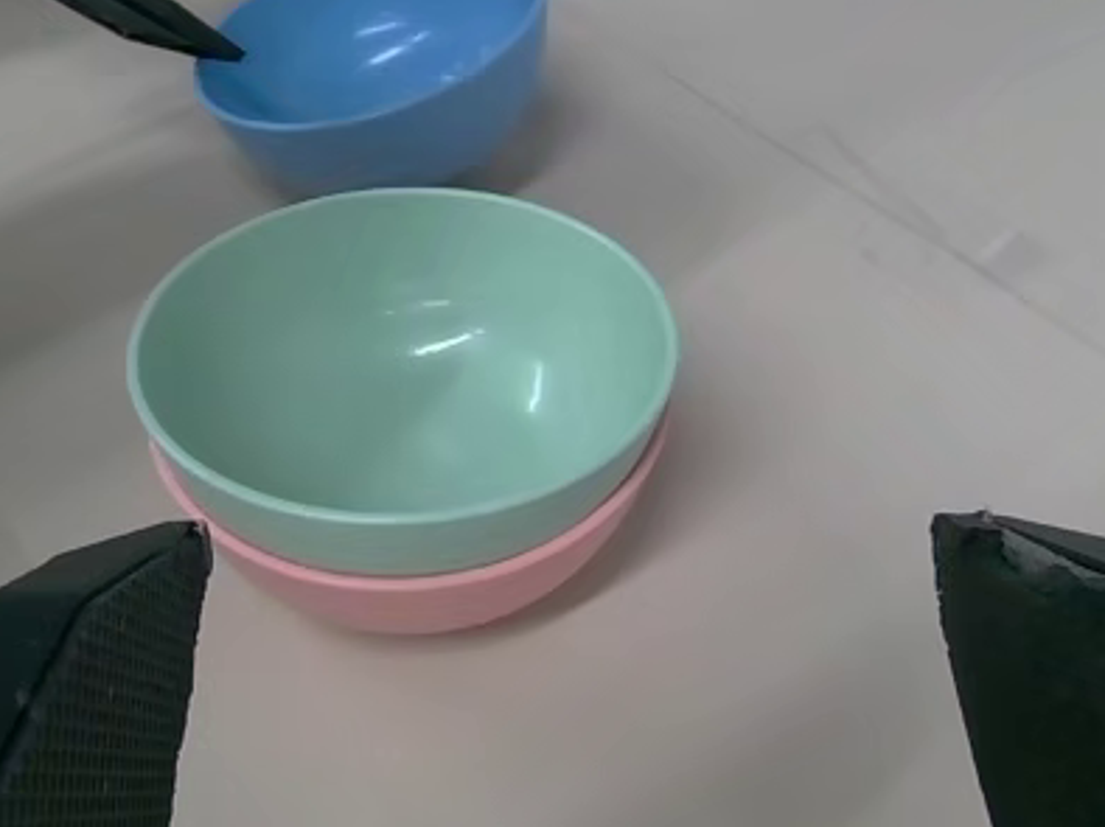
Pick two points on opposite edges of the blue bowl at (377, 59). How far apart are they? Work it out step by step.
Actual size ≈ 12.9 cm
Opposite edges: (196, 75), (543, 46)
Apparent size = √((543 - 196)² + (75 - 46)²) = 348 px
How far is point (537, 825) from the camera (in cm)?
26.2
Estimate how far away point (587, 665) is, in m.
0.289
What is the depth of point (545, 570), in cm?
25.3
